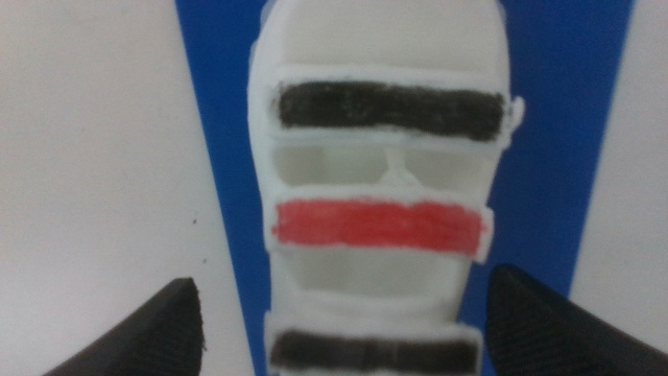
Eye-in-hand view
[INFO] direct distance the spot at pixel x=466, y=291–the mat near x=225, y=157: 7.9 cm
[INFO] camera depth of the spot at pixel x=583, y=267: 13.7 cm
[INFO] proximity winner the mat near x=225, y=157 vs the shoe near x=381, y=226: the shoe
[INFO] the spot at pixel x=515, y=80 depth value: 10.8 cm
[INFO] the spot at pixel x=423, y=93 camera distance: 8.1 cm
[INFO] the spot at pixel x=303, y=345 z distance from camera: 8.8 cm
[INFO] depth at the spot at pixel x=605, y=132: 11.6 cm
